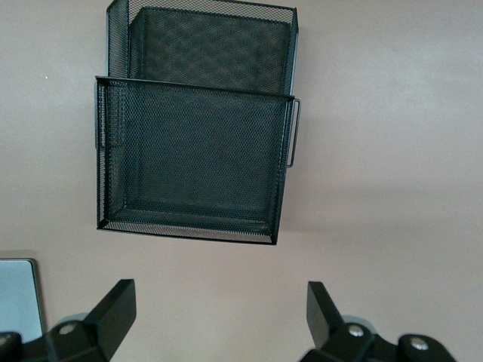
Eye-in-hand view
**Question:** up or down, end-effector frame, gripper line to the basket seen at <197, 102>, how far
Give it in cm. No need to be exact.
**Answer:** In the gripper's frame, the basket sits relative to its pointing line, up or down, at 14 centimeters up.

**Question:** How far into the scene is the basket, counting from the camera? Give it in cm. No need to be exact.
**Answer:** The camera sees the basket at a depth of 39 centimeters.

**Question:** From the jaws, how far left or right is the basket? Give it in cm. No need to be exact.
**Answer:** In the left-right direction, the basket is displaced from the claw by 5 centimeters left.

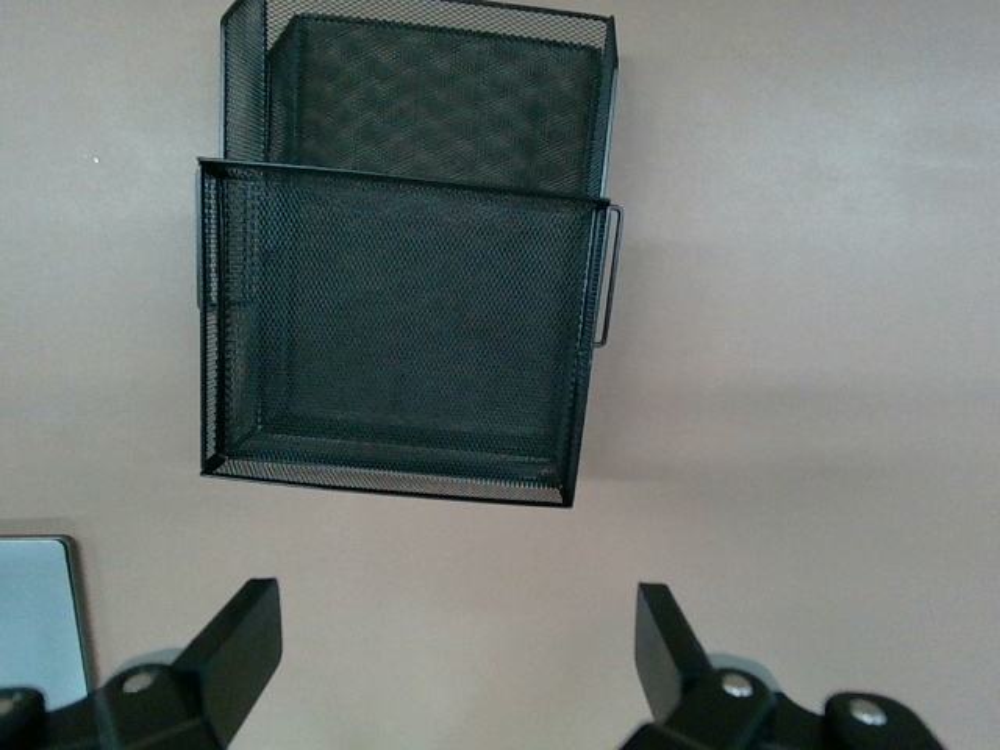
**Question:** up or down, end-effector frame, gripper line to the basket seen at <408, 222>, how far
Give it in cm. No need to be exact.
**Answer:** In the gripper's frame, the basket sits relative to its pointing line, up or down, at 13 centimeters up.

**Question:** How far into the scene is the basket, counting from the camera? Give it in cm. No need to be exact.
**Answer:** The camera sees the basket at a depth of 39 centimeters.

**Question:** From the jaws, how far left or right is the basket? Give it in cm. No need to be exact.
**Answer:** In the left-right direction, the basket is displaced from the claw by 5 centimeters left.

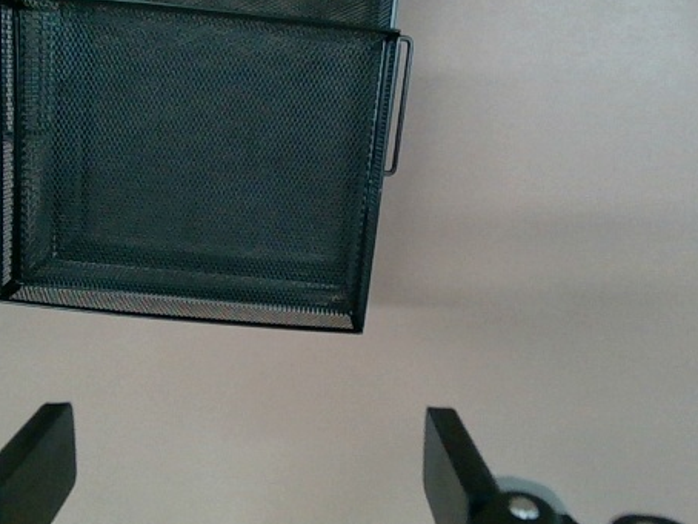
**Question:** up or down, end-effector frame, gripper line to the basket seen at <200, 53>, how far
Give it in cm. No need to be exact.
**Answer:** In the gripper's frame, the basket seen at <200, 53> sits relative to its pointing line, up or down, at 13 centimeters up.

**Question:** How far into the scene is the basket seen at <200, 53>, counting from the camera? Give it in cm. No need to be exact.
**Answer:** The camera sees the basket seen at <200, 53> at a depth of 39 centimeters.

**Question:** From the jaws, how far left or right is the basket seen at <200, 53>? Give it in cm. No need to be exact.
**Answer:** In the left-right direction, the basket seen at <200, 53> is displaced from the claw by 5 centimeters left.

